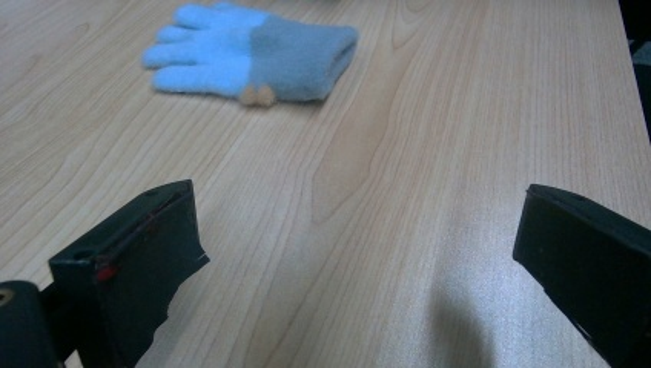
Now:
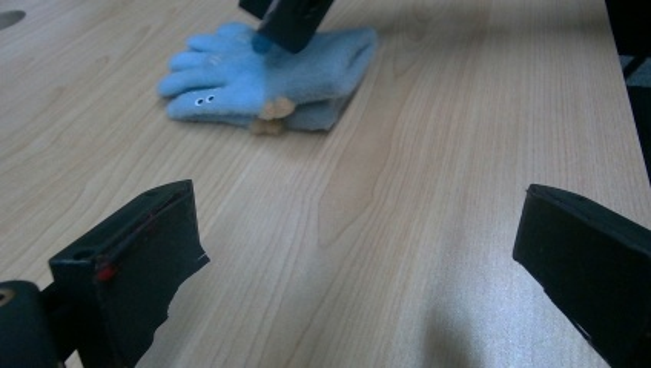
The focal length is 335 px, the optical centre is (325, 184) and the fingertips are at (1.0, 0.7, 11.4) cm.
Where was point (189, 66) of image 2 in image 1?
[175, 40]
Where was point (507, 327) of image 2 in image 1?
[507, 306]
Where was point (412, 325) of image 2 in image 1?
[409, 304]
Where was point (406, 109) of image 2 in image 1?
[404, 82]
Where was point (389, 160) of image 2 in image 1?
[386, 134]
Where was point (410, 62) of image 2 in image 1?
[409, 33]
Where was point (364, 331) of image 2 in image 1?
[359, 310]
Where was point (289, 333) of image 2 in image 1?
[281, 312]
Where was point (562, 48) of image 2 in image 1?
[568, 22]
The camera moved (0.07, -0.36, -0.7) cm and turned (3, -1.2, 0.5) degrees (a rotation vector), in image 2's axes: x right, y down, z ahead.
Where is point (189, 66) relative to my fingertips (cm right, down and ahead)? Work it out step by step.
Same point in image 1: (175, 40)
Lens distortion: small
Without the rotation = (175, 40) rotated by (-3, 1.2, -0.5) degrees = (185, 63)
Disparity in x = 185 − 189 = -4 px, too small to triangulate
Estimated depth ≈ 21.0 cm
Right of the camera = (x − centre x) × depth ÷ focal length = (189 − 325) × 21.0 ÷ 335 = -8.5 cm
Down from the camera = (y − centre y) × depth ÷ focal length = (66 − 184) × 21.0 ÷ 335 = -7.4 cm
From the fingertips = (right, down, depth) − fingertips = (-8.5, -7.4, 21.0) − (1.0, 0.7, 11.4) = (-9.5, -8.1, 9.6) cm
Between the fingers? no
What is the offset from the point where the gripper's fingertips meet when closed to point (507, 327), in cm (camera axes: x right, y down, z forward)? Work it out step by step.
Same point in image 1: (507, 306)
Lens distortion: small
Without the rotation = (507, 306) rotated by (-3, 1.2, -0.5) degrees = (521, 326)
Disparity in x = 521 − 507 = 14 px
Pixels from centre = 521 − 325 = 196 px
Depth = (focal length × move right − pixels from centre × move ahead) ÷ disparity = (335 × 0.07 − 196 × (-0.7)) ÷ 14 = (23.45 − (-137.2)) ÷ 14 = 160.65 ÷ 14 = 11.5 cm
Right of the camera = (x − centre x) × depth ÷ focal length = (507 − 325) × 11.5 ÷ 335 = 6.2 cm
Down from the camera = (y − centre y) × depth ÷ focal length = (327 − 184) × 11.5 ÷ 335 = 4.9 cm
From the fingertips = (right, down, depth) − fingertips = (6.2, 4.9, 11.5) − (1.0, 0.7, 11.4) = (5.2, 4.2, 0.1) cm
Between the fingers? no
